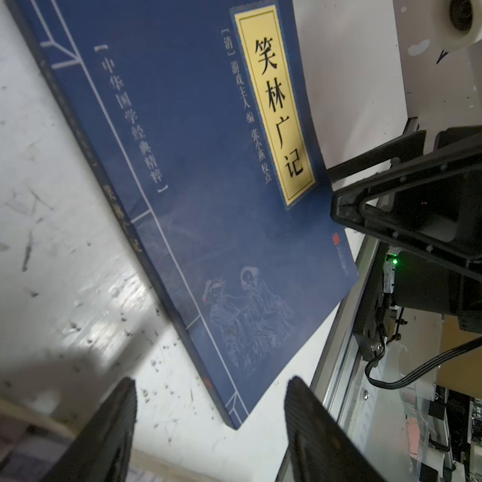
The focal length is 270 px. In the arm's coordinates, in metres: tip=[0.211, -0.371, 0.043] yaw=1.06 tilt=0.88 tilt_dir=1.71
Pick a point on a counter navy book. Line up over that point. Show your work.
Counter navy book: at (177, 82)
Where the gripper would land: (156, 363)
Error right in the picture: about 0.000 m
Error up in the picture: about 0.108 m
Picture right, in the arm's axes = (cos(yaw), sin(yaw)) = (cos(1.06), sin(1.06)) = (0.489, 0.872)
Picture up, in the arm's axes = (-sin(yaw), cos(yaw)) = (-0.872, 0.489)
Move = error right * picture right + error up * picture up = 0.000 * (0.489, 0.872) + 0.108 * (-0.872, 0.489) = (-0.094, 0.053) m
Target = tip + move = (0.211, -0.371) + (-0.094, 0.053) = (0.117, -0.318) m
Distance to move = sqrt((-0.094)^2 + 0.053^2) = 0.108 m
Lined up to begin with (within 0.02 m)? 0.108 >= 0.02, so no
